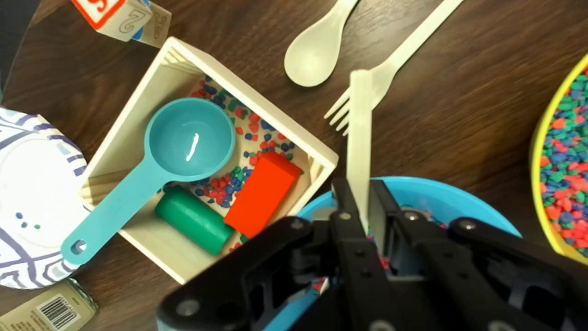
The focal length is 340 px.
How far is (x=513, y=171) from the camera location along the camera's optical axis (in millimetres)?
249

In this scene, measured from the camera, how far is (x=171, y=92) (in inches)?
9.73

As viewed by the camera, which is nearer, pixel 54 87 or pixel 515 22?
pixel 515 22

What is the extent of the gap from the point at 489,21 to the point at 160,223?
0.936ft

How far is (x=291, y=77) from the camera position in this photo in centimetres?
25.1

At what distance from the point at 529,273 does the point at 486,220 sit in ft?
0.372

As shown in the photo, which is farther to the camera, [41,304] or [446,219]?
[41,304]

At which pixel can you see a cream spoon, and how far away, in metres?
[360,120], 0.164 metres

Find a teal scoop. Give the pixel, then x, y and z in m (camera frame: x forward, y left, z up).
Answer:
[190,138], at (0.251, 0.079, 0.021)

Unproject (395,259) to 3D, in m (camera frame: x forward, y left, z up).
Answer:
(0.128, -0.038, -0.035)

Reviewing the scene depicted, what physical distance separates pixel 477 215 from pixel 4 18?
413 millimetres

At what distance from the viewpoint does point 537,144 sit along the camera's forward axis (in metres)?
0.184

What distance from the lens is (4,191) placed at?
308 millimetres

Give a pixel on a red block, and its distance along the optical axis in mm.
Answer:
[262,198], 241 mm

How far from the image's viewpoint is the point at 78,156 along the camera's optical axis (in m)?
0.258

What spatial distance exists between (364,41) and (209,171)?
0.149 m

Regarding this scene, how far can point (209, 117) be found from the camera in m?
0.250

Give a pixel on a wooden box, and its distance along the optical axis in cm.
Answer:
[253,98], 22.1 cm

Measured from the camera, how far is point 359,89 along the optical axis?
0.164 meters

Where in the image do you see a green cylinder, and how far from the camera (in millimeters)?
[195, 220], 259 millimeters

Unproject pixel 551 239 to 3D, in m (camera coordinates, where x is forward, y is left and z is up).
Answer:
(0.190, -0.143, -0.041)

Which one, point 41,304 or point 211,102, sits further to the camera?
point 41,304
